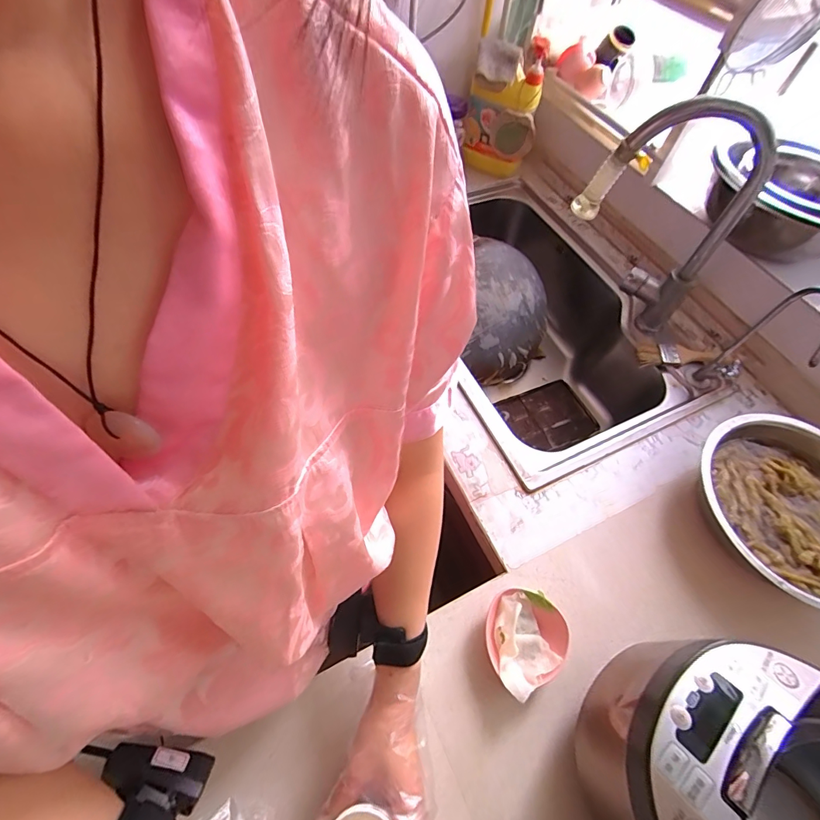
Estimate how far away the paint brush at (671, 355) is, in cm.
70.4
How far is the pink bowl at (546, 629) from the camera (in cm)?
47.0
